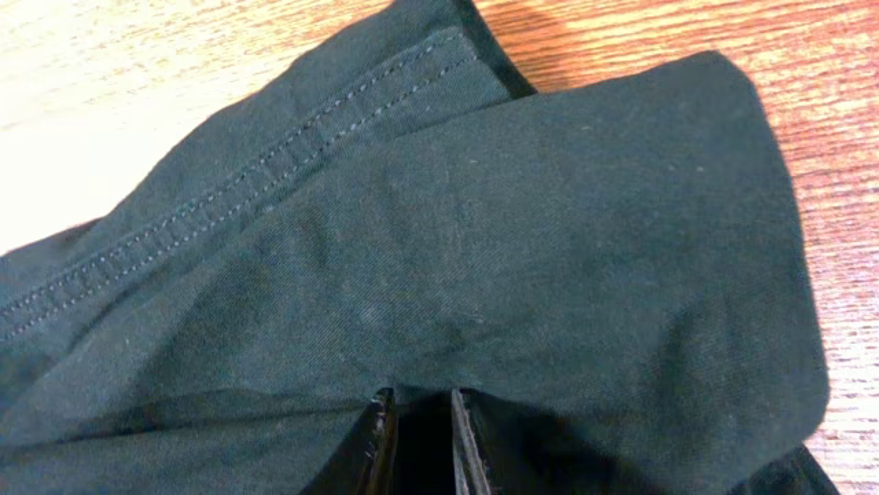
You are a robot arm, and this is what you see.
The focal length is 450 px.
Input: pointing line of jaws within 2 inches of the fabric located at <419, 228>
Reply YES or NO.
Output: YES
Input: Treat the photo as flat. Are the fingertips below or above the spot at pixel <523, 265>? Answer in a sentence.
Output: The fingertips appear below the spot at pixel <523, 265> in the photo.
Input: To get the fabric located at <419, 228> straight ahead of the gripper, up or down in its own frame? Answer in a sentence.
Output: To aim directly at the fabric located at <419, 228>, the end effector must shift, in its own frame, up.
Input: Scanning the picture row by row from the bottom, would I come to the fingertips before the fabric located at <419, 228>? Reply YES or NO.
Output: YES.
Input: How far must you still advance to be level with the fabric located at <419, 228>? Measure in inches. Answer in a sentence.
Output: Only counting the approach direction, the fabric located at <419, 228> is forward of the fingertip plane by 1.6 inches.
